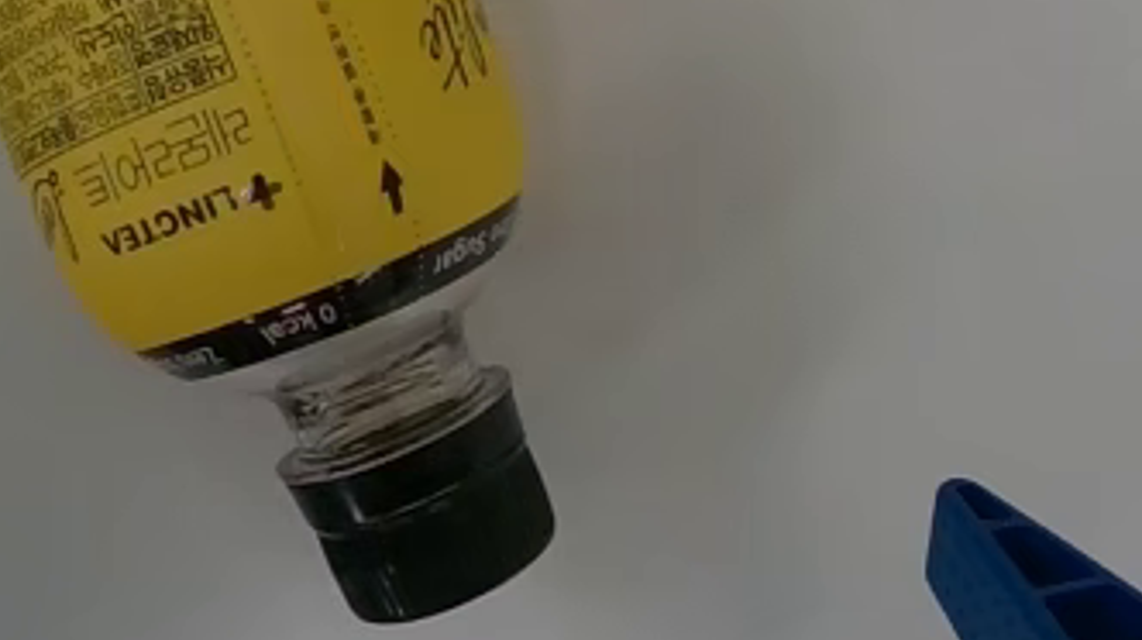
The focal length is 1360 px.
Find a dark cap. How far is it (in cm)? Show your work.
Pixel: (466, 510)
Edges: (333, 564), (535, 462)
Apparent size = sqrt((535 - 333)^2 + (564 - 462)^2) = 226 px
Actual size: about 2.8 cm
Depth = focal length * actual size / apparent size = 1360 * 2.8 / 226 = 16.8 cm
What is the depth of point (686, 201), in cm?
20.4
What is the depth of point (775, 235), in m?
0.203
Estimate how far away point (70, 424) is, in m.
0.216
